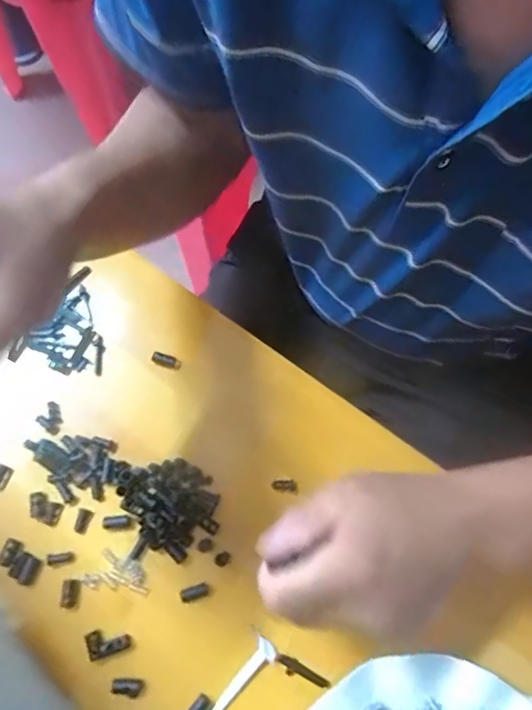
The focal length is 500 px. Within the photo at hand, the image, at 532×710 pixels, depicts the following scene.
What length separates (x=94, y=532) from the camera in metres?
0.365

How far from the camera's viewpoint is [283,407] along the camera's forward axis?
41.0 centimetres

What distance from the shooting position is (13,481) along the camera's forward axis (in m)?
0.380

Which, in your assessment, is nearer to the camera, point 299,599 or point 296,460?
point 299,599

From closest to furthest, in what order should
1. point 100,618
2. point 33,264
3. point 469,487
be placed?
point 33,264, point 469,487, point 100,618

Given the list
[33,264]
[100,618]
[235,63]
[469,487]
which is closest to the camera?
[33,264]

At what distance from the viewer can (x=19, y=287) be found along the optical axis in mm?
201

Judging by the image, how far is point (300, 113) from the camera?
0.876 ft

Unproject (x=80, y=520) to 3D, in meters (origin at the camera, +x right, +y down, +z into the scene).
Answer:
(-0.137, 0.123, 0.369)

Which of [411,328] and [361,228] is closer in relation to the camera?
[361,228]

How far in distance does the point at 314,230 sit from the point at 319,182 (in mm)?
54

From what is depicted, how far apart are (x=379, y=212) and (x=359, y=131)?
5.0cm

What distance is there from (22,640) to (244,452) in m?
0.199

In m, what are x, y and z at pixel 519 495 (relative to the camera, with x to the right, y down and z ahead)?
(0.140, 0.077, 0.275)

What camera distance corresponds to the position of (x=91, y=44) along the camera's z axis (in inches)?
35.36

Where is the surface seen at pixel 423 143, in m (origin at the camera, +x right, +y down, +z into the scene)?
(0.076, -0.101, 0.239)

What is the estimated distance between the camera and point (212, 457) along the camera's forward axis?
0.393 meters

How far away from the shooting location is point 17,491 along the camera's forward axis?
1.236 feet

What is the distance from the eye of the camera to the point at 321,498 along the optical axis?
28.0 cm

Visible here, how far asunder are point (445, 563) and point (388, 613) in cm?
4.2

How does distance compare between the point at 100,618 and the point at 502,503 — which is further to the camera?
the point at 100,618

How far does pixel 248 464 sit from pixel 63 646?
17.6 centimetres
